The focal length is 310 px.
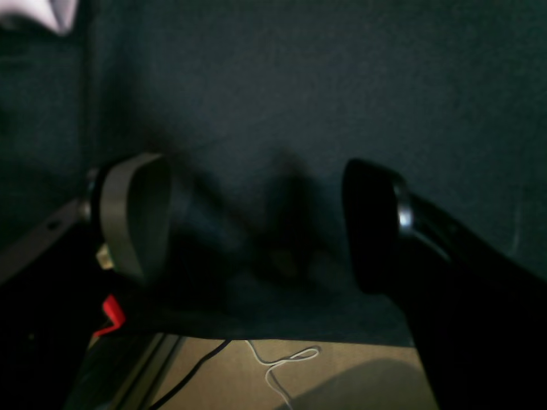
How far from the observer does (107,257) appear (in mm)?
76

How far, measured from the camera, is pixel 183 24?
14.9 centimetres

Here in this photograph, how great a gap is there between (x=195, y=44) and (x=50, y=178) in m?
0.119

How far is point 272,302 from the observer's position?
0.634 feet

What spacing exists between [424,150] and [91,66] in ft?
0.579

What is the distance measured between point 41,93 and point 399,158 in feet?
0.644

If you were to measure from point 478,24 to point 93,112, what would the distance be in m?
0.192

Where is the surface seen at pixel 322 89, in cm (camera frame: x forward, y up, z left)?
(15.3, 5.6, -2.4)

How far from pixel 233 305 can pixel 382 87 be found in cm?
14.9

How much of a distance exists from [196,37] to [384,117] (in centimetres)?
10.0

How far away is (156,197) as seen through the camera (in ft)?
0.300

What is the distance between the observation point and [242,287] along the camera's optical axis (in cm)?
19.2

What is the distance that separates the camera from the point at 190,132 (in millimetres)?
165

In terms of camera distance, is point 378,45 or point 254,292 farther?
point 254,292

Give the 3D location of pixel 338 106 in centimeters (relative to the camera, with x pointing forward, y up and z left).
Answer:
(15.5, 4.8, -3.1)

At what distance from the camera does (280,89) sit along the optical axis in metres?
0.155

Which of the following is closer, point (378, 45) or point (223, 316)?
point (378, 45)

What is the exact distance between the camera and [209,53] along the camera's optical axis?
152 mm

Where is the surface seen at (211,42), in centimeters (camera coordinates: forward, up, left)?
(15.1, 7.9, 3.1)

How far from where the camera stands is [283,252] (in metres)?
0.182
